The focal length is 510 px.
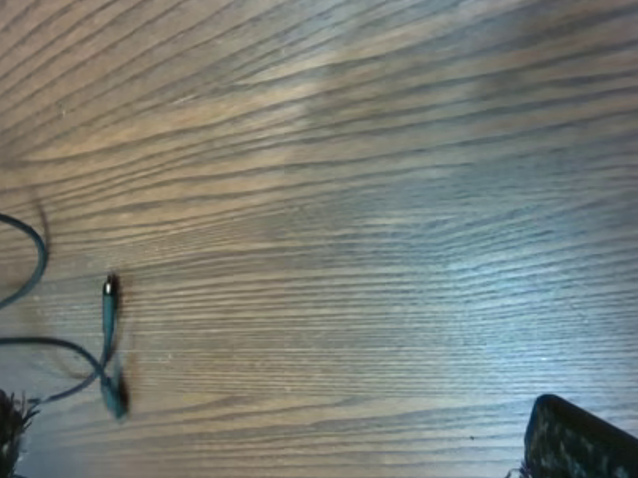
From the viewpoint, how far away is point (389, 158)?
196mm

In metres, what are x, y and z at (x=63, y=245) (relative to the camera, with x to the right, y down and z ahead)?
(-0.144, 0.004, 0.278)

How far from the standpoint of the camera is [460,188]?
0.633 feet

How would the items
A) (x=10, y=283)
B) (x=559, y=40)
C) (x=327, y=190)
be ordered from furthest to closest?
(x=10, y=283) → (x=327, y=190) → (x=559, y=40)

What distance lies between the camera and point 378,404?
26.1 cm

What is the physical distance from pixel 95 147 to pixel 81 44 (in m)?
0.048

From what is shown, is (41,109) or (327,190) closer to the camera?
(327,190)

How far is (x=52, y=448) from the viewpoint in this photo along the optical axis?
403mm

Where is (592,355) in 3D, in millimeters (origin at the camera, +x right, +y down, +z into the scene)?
(107, 46, 210)

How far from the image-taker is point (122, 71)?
21.2 centimetres

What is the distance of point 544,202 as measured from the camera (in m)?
0.186

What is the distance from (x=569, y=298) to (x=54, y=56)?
23.8cm

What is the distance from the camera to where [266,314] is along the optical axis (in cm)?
25.5

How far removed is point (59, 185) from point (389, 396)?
0.655 ft

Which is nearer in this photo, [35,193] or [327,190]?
[327,190]

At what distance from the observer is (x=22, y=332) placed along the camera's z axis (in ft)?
1.098

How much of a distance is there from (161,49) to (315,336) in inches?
5.80

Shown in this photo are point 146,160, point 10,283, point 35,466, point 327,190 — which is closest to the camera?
point 327,190

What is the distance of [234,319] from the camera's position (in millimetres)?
264

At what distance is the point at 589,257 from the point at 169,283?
19.1 centimetres

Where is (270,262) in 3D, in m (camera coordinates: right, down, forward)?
(-0.023, 0.011, 0.238)

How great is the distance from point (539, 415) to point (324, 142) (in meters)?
0.131

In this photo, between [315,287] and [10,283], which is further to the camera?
[10,283]
